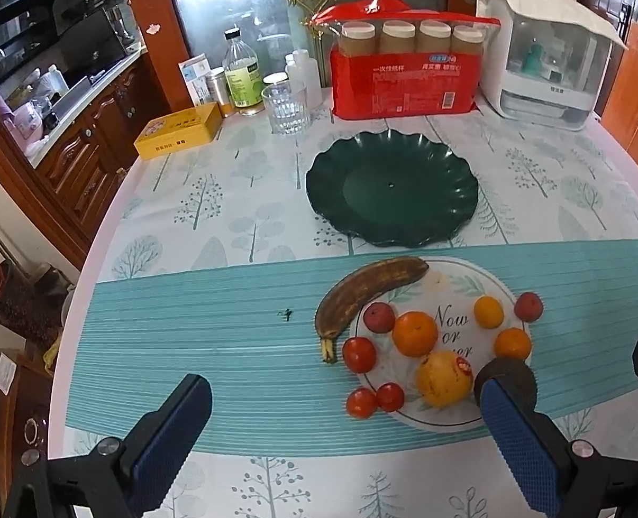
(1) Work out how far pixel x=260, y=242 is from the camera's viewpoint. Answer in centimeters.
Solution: About 42.9 cm from the camera.
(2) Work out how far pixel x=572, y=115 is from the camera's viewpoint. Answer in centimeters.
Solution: About 50.3 cm from the camera.
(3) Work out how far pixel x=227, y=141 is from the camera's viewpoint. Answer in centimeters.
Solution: About 60.0 cm from the camera.
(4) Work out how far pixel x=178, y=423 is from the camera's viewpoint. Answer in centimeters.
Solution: About 8.4 cm from the camera.
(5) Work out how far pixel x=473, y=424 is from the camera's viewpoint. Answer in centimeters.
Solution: About 26.0 cm from the camera.
